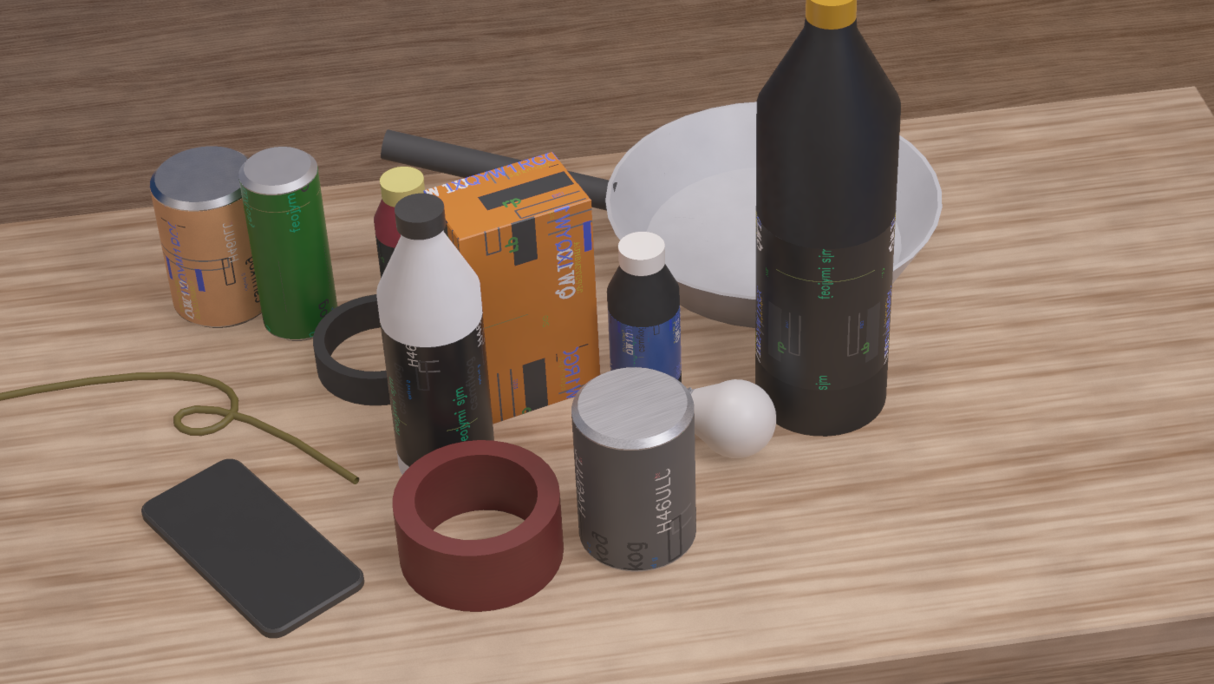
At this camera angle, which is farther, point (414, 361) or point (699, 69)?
point (699, 69)

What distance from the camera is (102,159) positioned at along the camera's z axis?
114.72 inches

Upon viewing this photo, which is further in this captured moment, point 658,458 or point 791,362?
point 791,362

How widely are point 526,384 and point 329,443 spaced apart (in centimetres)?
13.7

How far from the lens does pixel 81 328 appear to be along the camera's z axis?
5.420 ft

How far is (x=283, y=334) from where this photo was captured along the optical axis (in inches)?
63.97

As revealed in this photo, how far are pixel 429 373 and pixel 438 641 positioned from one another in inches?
6.49

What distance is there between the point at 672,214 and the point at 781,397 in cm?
24.4

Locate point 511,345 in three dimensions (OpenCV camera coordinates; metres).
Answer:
(-0.063, 0.002, 1.521)

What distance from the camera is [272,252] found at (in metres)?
1.578

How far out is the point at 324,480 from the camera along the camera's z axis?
152.0cm

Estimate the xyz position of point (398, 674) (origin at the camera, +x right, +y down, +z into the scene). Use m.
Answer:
(-0.124, 0.198, 1.387)

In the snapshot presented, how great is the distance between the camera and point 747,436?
1490 millimetres

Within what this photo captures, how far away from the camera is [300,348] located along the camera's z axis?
1.626 meters

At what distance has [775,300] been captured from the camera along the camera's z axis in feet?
4.857

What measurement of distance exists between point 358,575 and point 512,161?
0.381m

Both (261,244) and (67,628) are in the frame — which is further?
(261,244)
